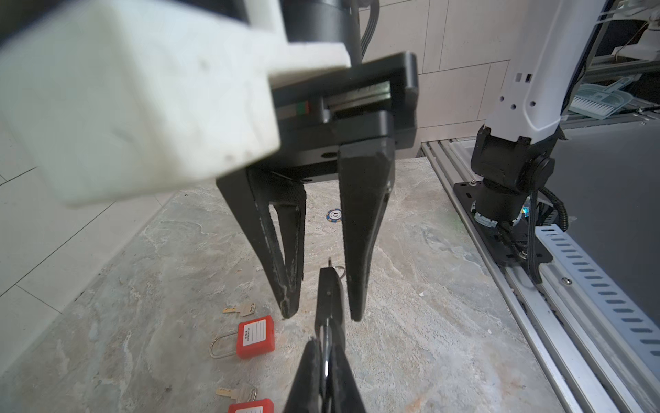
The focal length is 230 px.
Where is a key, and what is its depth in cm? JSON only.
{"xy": [244, 394], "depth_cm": 27.3}
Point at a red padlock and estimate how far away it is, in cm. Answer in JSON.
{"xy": [255, 343], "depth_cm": 29.8}
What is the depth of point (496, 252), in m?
0.348
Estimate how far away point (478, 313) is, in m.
0.299
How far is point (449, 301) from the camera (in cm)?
31.7
